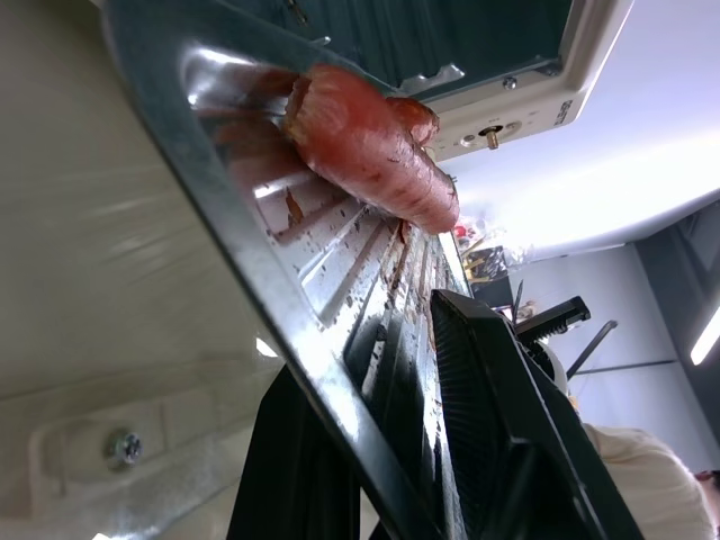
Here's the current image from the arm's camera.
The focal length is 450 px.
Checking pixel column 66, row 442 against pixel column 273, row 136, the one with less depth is pixel column 273, row 136.
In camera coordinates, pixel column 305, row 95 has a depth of 7.7cm.
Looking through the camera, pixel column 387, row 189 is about 9.4cm away.
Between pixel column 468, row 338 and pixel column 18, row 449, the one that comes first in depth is pixel column 468, row 338.
